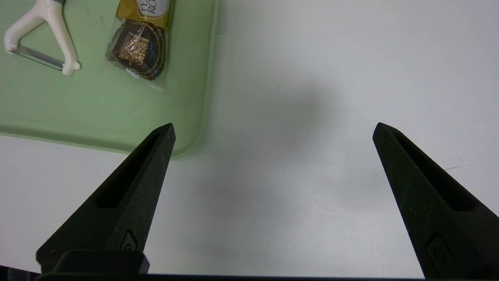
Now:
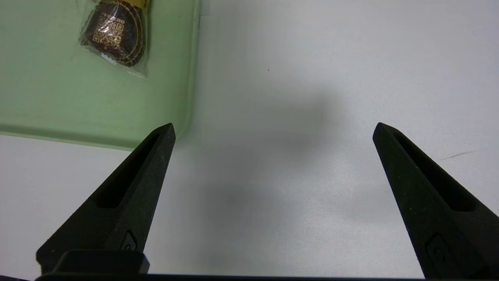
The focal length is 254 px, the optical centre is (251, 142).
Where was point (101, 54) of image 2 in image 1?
[125, 69]
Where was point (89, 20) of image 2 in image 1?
[116, 39]
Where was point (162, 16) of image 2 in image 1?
[179, 34]
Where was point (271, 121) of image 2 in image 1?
[276, 129]
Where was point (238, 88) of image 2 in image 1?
[247, 100]
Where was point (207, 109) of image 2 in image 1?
[219, 118]
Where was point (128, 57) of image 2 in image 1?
[149, 71]
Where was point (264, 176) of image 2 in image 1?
[269, 179]
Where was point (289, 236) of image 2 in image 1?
[291, 232]
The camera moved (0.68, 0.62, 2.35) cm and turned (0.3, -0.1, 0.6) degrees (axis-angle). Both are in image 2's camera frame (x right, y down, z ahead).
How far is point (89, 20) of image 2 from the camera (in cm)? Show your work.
Same point in image 1: (116, 39)
Lens distortion: small
Corrected for the turn = (116, 39) rotated by (-0.3, 0.1, -0.6) degrees = (116, 42)
Shift in x = 116 - 89 = 27 px
Pixels from centre = 116 - 251 = -135 px
Depth = (focal length * move right - pixels from centre * move ahead) / shift = (254 * 0.68 - (-135) * 2.35) / 27 = (172.72 - (-317.25)) / 27 = 489.97 / 27 = 18.1 cm
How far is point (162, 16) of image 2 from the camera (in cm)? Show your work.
Same point in image 1: (179, 34)
Lens distortion: small
Corrected for the turn = (179, 34) rotated by (-0.3, 0.1, -0.6) degrees = (179, 36)
Shift in y = 36 - 16 = 20 px
Pixels from centre = 36 - 142 = -106 px
Depth = (focal length * move down - pixels from centre * move ahead) / shift = (254 * 0.62 - (-106) * 2.35) / 20 = (157.48 - (-249.1)) / 20 = 406.58 / 20 = 20.3 cm
